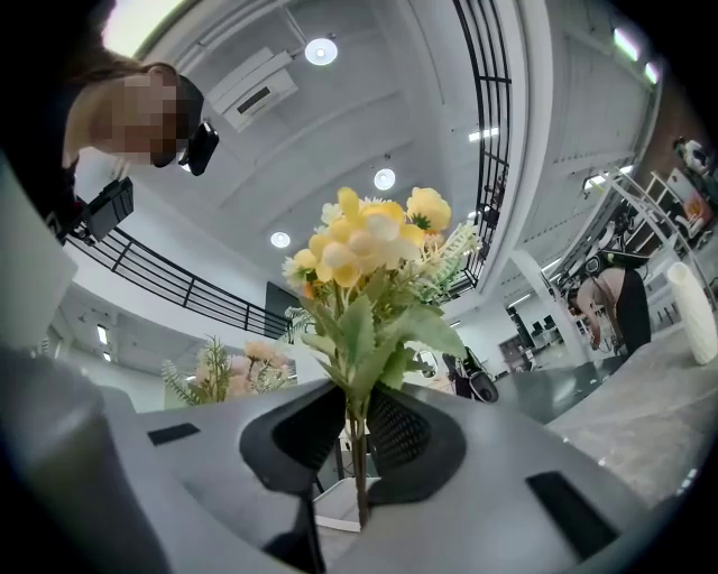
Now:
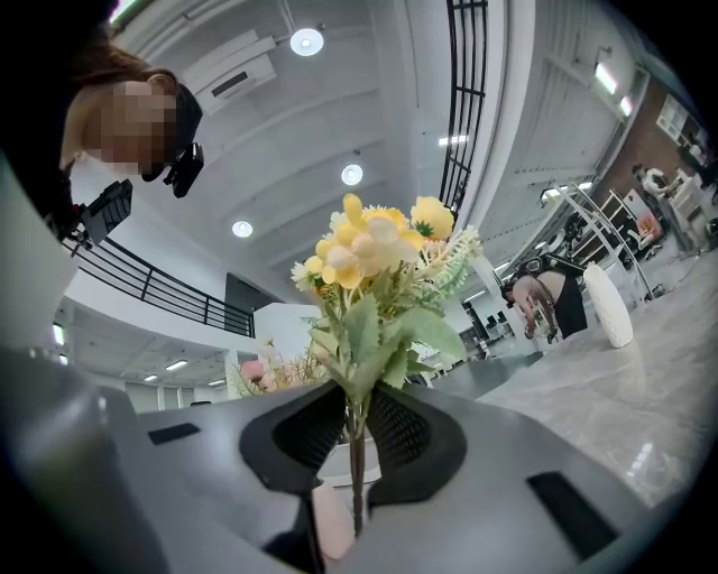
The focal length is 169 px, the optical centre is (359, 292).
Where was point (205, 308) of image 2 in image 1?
[246, 315]
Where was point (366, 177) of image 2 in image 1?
[399, 181]
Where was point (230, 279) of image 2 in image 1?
[270, 288]
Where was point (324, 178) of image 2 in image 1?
[358, 185]
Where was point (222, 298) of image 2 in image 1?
[262, 306]
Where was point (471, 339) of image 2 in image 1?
[516, 348]
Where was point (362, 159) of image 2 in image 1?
[394, 163]
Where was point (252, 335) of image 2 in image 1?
[291, 341]
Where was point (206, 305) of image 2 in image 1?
[247, 312]
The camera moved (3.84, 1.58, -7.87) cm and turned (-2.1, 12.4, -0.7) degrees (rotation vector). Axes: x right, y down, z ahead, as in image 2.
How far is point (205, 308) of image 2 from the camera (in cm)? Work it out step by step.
In image 1: (246, 315)
Lens distortion: too large to triangulate
Estimated depth ≈ 327.2 cm
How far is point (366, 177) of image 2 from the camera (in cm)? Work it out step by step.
In image 1: (399, 181)
Lens distortion: too large to triangulate
Estimated depth ≈ 459.0 cm
